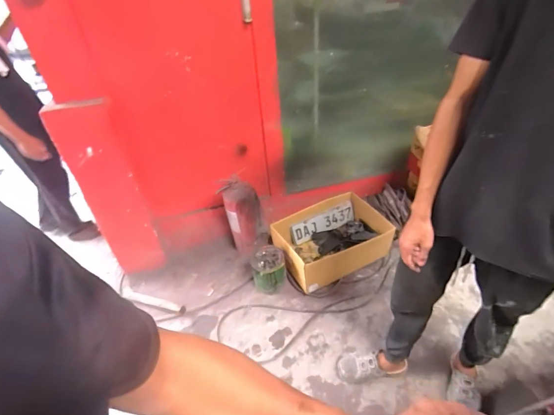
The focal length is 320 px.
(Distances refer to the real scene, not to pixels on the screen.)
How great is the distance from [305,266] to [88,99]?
108.2cm

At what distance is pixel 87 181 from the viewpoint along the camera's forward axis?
4.323 feet

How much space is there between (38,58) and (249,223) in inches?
39.64

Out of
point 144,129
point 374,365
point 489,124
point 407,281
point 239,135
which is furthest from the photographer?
point 239,135

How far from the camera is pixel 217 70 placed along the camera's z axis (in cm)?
129.0

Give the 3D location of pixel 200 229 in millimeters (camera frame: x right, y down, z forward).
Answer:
(-391, 109, 1637)

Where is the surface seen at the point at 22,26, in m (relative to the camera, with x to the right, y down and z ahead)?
(-0.810, -0.576, 1.014)

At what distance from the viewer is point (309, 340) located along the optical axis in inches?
53.62

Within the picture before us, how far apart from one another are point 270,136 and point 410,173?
0.872 metres

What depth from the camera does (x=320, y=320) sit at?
1.414 meters

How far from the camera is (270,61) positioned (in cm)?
131.0

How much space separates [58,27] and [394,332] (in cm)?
150.0

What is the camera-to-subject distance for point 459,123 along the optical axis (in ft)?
2.223

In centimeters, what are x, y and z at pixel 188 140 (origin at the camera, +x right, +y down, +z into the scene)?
(-40.2, -30.9, 145.4)

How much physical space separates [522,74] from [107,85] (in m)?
1.266

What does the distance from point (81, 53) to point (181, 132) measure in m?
0.451

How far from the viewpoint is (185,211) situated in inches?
62.14

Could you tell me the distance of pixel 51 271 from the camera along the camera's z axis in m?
0.221

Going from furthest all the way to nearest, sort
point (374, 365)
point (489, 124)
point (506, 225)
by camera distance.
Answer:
point (374, 365) > point (506, 225) > point (489, 124)

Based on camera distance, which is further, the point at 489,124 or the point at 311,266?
the point at 311,266

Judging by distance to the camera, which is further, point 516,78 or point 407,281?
point 407,281

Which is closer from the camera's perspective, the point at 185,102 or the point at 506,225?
the point at 506,225

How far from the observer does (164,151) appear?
1.433m
